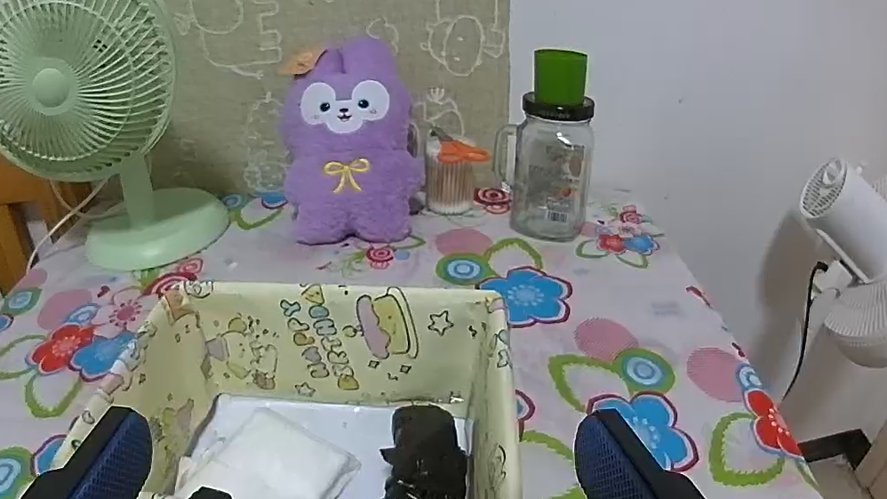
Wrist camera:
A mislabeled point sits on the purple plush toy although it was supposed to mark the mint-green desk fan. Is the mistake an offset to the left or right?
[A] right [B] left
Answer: A
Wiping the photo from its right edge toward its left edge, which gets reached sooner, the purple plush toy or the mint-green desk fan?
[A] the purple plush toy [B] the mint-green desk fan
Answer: A
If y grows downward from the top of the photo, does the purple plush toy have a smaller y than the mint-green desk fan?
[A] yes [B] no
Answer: B
